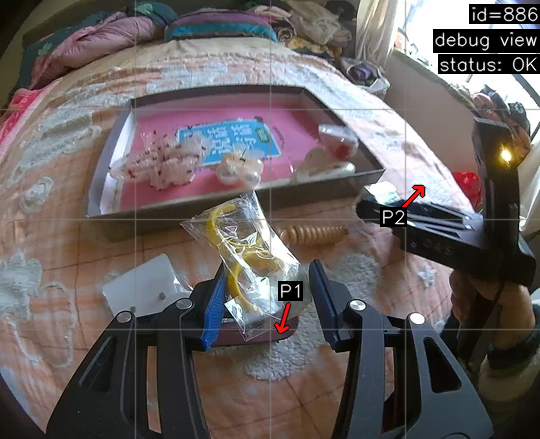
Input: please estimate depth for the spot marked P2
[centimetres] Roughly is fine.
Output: About 29 cm.
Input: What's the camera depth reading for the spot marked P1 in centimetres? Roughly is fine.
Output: About 13 cm.
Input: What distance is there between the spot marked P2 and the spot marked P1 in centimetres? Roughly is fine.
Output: About 33 cm.
